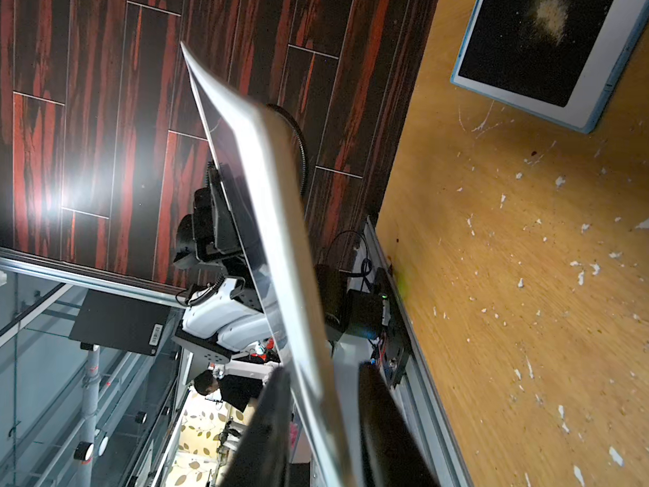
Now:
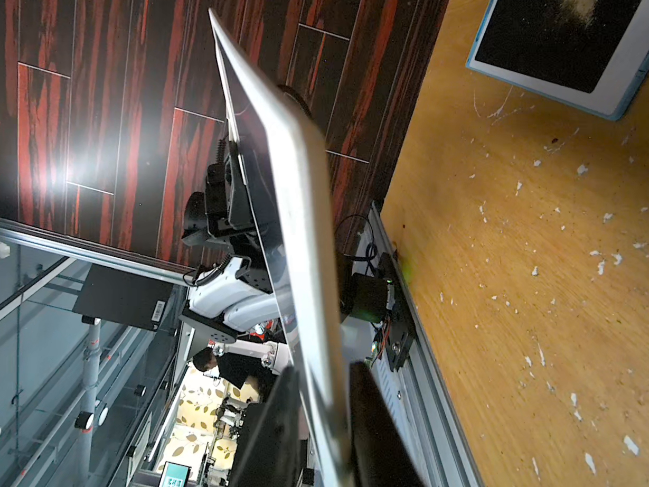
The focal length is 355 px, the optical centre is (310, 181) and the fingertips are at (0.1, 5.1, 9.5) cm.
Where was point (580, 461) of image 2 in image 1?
[569, 474]
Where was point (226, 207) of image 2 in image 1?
[212, 232]
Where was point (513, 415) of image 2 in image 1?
[505, 429]
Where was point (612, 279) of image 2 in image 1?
[591, 289]
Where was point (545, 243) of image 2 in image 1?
[529, 255]
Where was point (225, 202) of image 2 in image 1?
[212, 227]
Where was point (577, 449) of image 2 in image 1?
[566, 462]
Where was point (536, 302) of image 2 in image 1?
[523, 314]
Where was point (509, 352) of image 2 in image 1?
[500, 365]
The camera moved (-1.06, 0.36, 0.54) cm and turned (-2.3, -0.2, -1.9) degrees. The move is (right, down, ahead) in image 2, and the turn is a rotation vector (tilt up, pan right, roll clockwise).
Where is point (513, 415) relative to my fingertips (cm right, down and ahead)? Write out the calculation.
In image 1: (505, 429)
Lens distortion: small, but non-square pixels can throw off triangulation
Depth by eye ≈ 26.0 cm
Right of the camera ≈ 14.9 cm
Down from the camera ≈ 16.0 cm
From the fingertips = (right, down, depth) - fingertips = (14.9, 16.0, 26.0) - (0.1, 5.1, 9.5) = (14.8, 10.9, 16.5) cm
Between the fingers? no
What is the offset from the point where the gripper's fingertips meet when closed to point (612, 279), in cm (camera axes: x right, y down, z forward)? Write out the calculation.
In image 1: (591, 289)
Lens distortion: small
Without the rotation = (591, 289) rotated by (2.3, 0.2, 1.9) degrees = (586, 283)
Shift in x = 586 - 612 = -26 px
Pixels from centre = 586 - 310 = 276 px
Depth = (focal length × move right - pixels from centre × move ahead) / shift = (355 × (-1.06) - 276 × 0.54) / (-26) = (-376.3 - 149.04) / (-26) = -525.34 / (-26) = 20.2 cm
Right of the camera ≈ 17.2 cm
Down from the camera ≈ 5.2 cm
From the fingertips = (right, down, depth) - fingertips = (17.2, 5.2, 20.2) - (0.1, 5.1, 9.5) = (17.1, 0.1, 10.7) cm
Between the fingers? no
